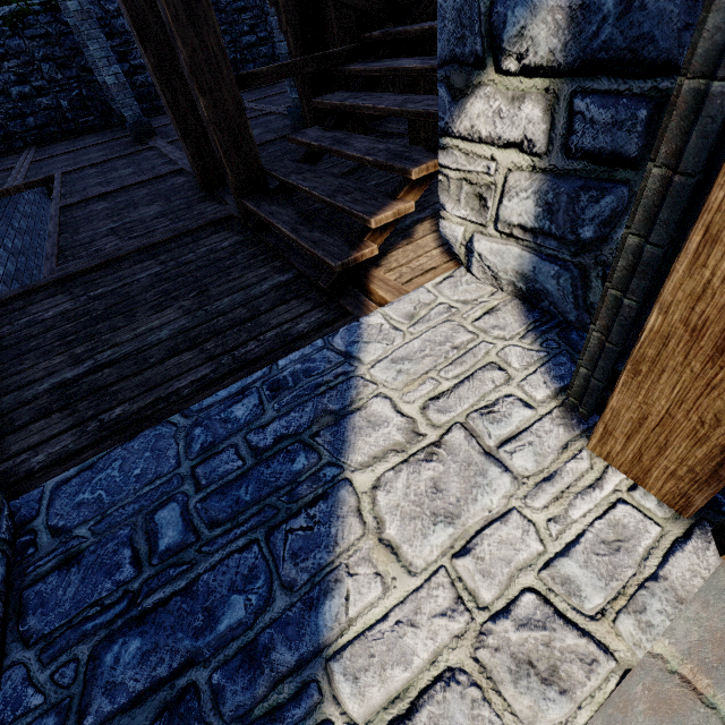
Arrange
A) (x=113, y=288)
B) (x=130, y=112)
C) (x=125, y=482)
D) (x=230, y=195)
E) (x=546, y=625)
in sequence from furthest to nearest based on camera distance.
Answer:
1. (x=130, y=112)
2. (x=230, y=195)
3. (x=113, y=288)
4. (x=125, y=482)
5. (x=546, y=625)

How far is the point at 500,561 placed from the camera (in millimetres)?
1247

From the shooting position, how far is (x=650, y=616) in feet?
3.55

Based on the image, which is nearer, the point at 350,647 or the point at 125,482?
the point at 350,647

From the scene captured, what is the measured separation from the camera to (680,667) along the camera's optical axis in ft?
3.25

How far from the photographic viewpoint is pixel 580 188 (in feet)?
5.25

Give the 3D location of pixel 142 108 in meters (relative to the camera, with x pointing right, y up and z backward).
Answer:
(-7.73, 8.92, -12.72)

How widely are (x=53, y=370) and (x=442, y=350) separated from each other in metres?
2.68

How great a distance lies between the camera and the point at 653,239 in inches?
39.1

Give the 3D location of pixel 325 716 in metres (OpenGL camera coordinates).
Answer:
(-0.11, -1.01, -1.04)

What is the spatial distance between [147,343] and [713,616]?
3.12 meters

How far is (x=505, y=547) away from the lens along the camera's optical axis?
1.27m

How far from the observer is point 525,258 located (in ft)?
6.68

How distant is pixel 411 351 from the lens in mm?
2061

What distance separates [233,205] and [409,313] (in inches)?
125

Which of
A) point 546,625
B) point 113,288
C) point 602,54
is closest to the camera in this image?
point 546,625

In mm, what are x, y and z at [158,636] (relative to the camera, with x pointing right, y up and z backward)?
(-704, -942, -1248)

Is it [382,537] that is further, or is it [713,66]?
[382,537]

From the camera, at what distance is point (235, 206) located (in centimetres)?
434

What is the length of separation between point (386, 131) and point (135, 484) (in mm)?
6113

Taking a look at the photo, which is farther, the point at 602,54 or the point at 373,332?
the point at 373,332

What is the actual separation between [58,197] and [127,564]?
7160mm

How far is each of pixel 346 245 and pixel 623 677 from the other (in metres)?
2.39
